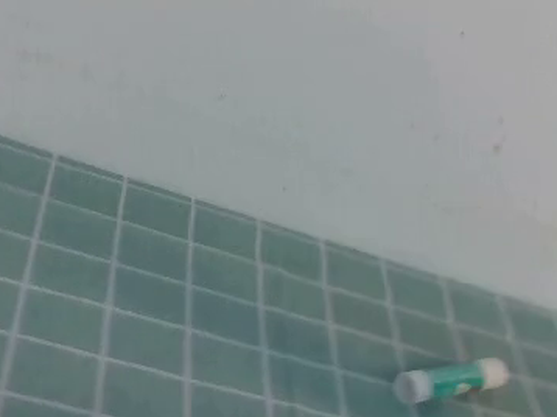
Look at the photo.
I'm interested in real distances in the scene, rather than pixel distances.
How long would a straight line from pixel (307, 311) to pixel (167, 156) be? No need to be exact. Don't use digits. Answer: fourteen centimetres
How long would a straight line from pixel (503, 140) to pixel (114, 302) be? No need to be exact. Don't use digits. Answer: twenty-eight centimetres
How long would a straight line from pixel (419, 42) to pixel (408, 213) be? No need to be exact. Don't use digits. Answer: thirteen centimetres
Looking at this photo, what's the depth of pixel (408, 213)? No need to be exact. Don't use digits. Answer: sixty-seven centimetres
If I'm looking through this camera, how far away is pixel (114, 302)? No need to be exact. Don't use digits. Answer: fifty-four centimetres
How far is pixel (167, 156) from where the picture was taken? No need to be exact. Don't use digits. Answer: sixty-four centimetres
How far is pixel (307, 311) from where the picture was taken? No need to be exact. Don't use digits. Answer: sixty-one centimetres
